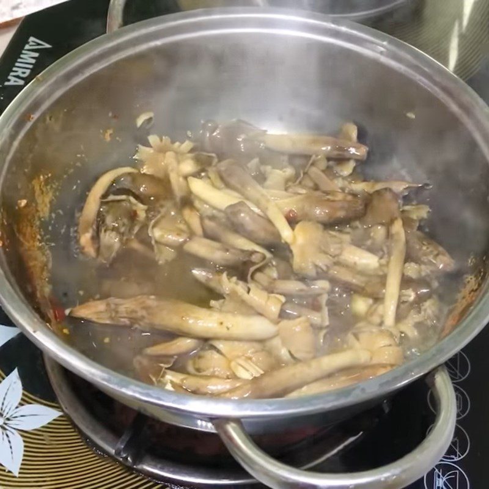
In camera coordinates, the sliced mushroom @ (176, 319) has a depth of 503 mm.
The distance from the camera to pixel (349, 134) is 599 mm.
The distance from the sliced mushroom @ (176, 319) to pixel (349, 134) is 179 mm.
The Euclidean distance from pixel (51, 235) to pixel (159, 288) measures 75 mm.
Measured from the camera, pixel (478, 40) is 641 mm away.
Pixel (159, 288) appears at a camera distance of 546 mm.
